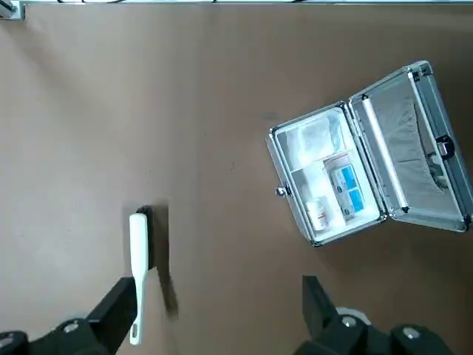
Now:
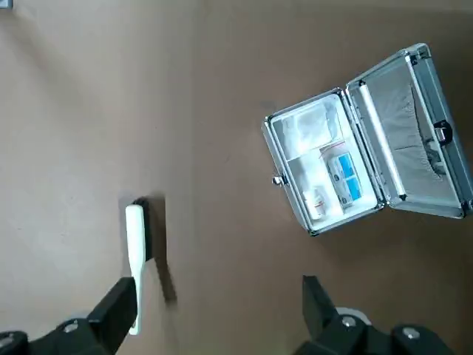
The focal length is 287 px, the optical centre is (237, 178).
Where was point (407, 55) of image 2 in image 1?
[410, 72]
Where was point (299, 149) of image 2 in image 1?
[303, 161]
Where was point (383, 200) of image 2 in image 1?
[385, 212]
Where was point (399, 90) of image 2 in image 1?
[401, 105]
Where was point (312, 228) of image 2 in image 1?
[315, 239]
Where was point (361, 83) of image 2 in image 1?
[364, 97]
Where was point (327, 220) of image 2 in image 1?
[329, 231]
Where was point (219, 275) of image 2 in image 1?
[221, 285]
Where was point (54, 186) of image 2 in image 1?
[58, 193]
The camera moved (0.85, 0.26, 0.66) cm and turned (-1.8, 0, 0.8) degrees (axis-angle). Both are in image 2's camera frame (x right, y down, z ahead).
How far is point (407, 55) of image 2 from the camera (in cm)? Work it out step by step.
Same point in image 1: (410, 72)
Lens distortion: small
With the camera's turn undone = (410, 72) rotated by (1.8, 0, -0.8) degrees = (411, 59)
Shift in x = 411 - 407 = 4 px, too small to triangulate
Depth by eye ≈ 38.3 cm
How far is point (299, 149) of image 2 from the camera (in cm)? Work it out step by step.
Same point in image 1: (303, 161)
Lens distortion: small
With the camera's turn undone = (303, 161) rotated by (1.8, 0, -0.8) degrees = (303, 151)
Shift in x = 303 - 299 = 4 px, too small to triangulate
Depth by eye ≈ 56.8 cm
